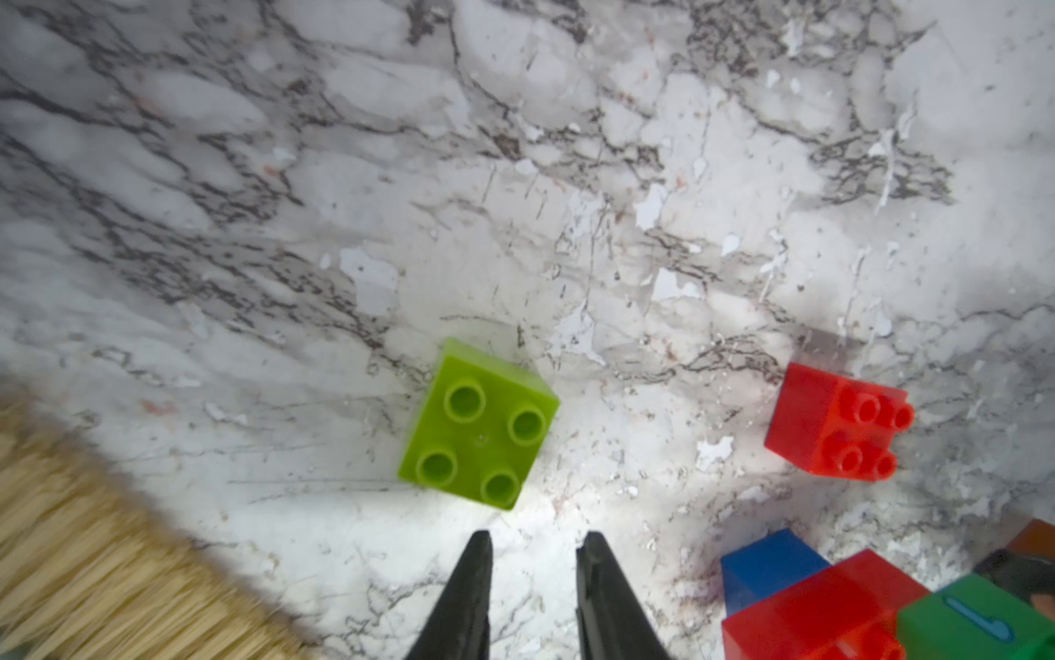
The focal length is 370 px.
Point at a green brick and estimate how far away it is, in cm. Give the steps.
Location: (481, 427)
Edges: (422, 406), (537, 452)
Size in the image = √((537 - 422)² + (452 - 406)²) = 124 px
Actual size ≈ 3.0 cm
Distance from the camera = focal length · actual size / size in the image = 370 · 3.0 / 124 = 9.0 cm
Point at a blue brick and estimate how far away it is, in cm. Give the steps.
Location: (778, 560)
Edges: (723, 588), (808, 546)
Size in the image = √((808 - 723)² + (588 - 546)²) = 95 px
Actual size ≈ 3.4 cm
Distance from the camera = focal length · actual size / size in the image = 370 · 3.4 / 95 = 13.2 cm
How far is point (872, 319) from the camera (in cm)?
13.8
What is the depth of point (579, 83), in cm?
10.0
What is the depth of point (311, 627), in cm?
11.1
